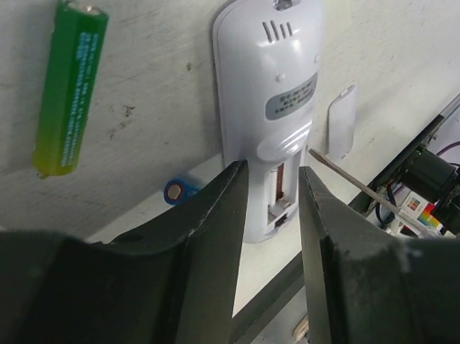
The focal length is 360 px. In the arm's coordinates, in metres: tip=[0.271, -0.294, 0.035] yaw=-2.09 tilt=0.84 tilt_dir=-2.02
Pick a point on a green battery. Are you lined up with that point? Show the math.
Green battery: pixel (81, 23)
Where the gripper would land if it went straight down: (263, 165)
Error right in the picture: about -0.041 m
Error up in the picture: about 0.082 m
Picture right, in the arm's axes = (cos(yaw), sin(yaw)) = (cos(-2.09), sin(-2.09)) = (-0.496, -0.868)
Picture up, in the arm's axes = (-sin(yaw), cos(yaw)) = (0.868, -0.496)
Move = error right * picture right + error up * picture up = -0.041 * (-0.496, -0.868) + 0.082 * (0.868, -0.496) = (0.092, -0.005) m
Goal = tip + move = (0.271, -0.294) + (0.092, -0.005) = (0.363, -0.299) m
Distance to move = sqrt(0.092^2 + (-0.005)^2) = 0.092 m
Lined up (within 0.02 m)? 0.092 >= 0.02, so no
